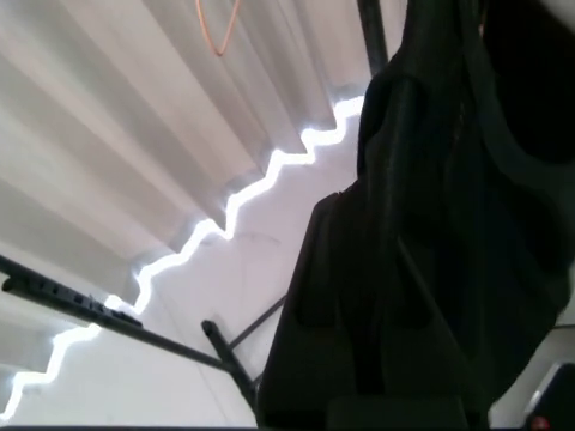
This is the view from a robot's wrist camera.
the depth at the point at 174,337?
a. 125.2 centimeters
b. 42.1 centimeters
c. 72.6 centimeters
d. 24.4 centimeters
a. 125.2 centimeters
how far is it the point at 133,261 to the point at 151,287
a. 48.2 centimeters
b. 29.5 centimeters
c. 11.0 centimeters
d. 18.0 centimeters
c. 11.0 centimeters
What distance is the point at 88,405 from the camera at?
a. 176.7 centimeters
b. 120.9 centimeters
b. 120.9 centimeters
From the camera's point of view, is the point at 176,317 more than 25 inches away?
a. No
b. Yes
b. Yes
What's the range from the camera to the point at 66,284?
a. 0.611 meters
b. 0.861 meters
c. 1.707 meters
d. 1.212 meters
d. 1.212 meters
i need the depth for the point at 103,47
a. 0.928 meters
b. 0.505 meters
a. 0.928 meters
